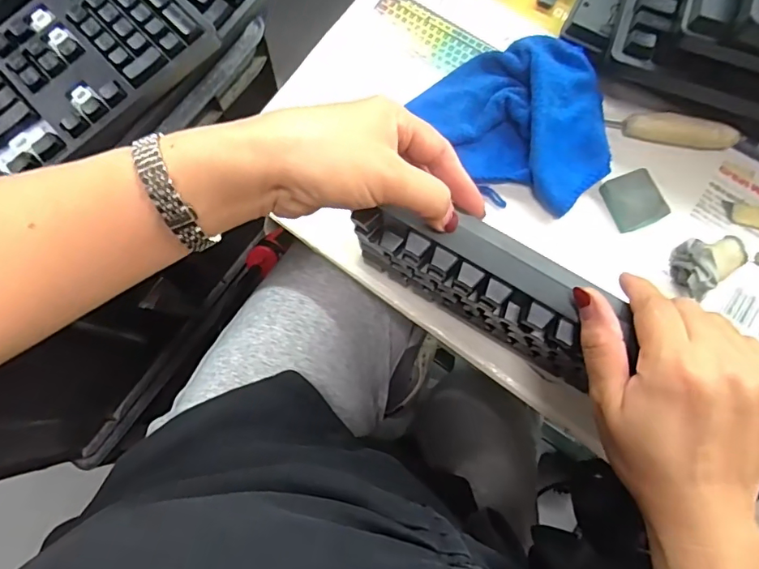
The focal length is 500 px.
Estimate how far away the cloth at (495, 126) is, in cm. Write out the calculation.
Endpoints: (473, 57), (589, 188)
Actual size: about 15.4 cm
Apparent size = sqrt((589 - 473)^2 + (188 - 57)^2) = 175 px
Distance from the camera = focal length * actual size / apparent size = 500 * 15.4 / 175 = 44.0 cm
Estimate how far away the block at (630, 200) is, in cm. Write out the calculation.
Endpoints: (621, 174), (647, 225)
Actual size: about 5.0 cm
Apparent size = sqrt((647 - 621)^2 + (225 - 174)^2) = 57 px
Distance from the camera = focal length * actual size / apparent size = 500 * 5.0 / 57 = 43.9 cm
